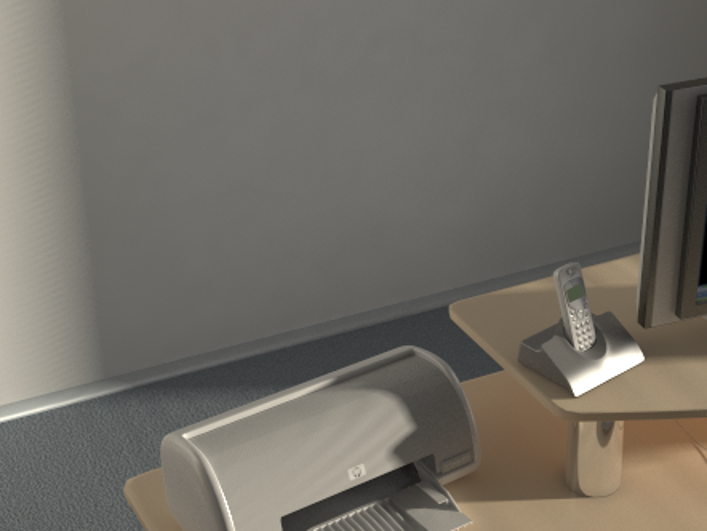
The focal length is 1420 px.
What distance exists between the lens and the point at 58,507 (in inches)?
127

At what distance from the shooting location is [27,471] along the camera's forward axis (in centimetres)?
335

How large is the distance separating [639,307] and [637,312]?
125mm

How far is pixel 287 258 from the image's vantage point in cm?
373

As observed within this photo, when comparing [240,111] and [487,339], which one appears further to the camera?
[240,111]

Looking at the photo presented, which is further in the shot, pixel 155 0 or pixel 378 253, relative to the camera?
pixel 378 253

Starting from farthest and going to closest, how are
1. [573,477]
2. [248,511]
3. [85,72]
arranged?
1. [85,72]
2. [573,477]
3. [248,511]

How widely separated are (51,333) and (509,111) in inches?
53.1

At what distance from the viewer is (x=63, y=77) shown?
323 cm

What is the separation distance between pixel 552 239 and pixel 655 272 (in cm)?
205

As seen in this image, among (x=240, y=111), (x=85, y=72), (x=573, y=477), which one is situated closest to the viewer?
(x=573, y=477)

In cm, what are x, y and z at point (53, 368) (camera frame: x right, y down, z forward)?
(-76, 26, 356)

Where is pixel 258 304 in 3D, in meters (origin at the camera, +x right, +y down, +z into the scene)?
(-0.25, 0.10, 3.75)

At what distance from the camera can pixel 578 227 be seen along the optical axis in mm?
4129

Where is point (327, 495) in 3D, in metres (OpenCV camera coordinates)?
(-0.04, 0.32, 1.97)

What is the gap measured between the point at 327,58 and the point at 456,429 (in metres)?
1.64

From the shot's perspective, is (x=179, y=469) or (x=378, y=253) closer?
(x=179, y=469)

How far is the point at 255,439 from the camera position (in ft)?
6.44

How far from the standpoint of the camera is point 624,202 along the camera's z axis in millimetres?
4165

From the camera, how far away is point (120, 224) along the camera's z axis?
136 inches

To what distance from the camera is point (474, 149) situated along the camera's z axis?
3843 mm

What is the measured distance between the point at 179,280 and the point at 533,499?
1706 mm

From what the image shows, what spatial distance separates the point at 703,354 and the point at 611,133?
6.48 feet
